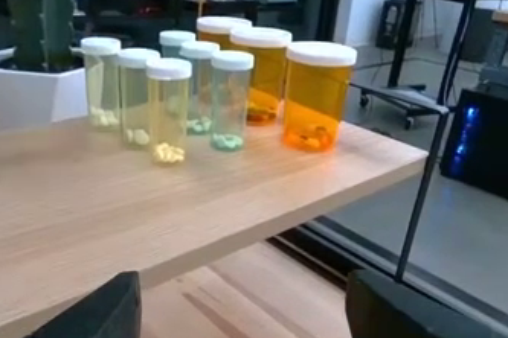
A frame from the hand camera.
When passing the small pale bottle at column 170, row 70 over to the white cap at column 322, row 54, does the object travel leftward in the photo?
A) yes B) no
B)
Sweeping the small pale bottle at column 170, row 70 away from the white cap at column 322, row 54 means moving it which way in the image, right or left?
A) right B) left
B)
